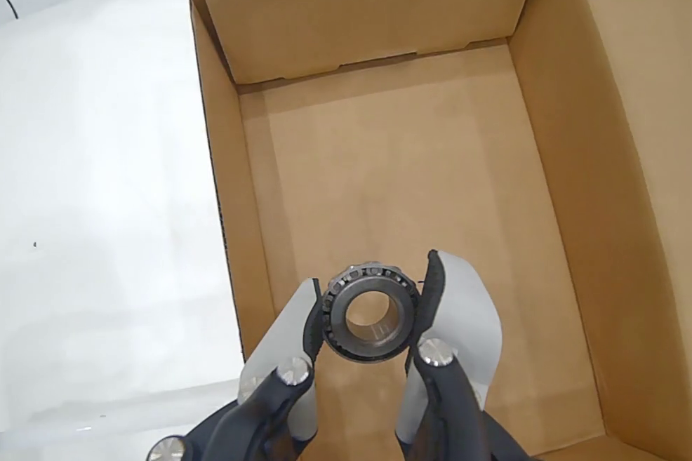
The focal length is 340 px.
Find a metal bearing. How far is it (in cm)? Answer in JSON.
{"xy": [384, 339], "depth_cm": 12.0}
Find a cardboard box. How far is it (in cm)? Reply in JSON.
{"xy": [608, 143], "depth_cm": 17.4}
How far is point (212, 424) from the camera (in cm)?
7.8
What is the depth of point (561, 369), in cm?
21.3
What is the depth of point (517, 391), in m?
0.213
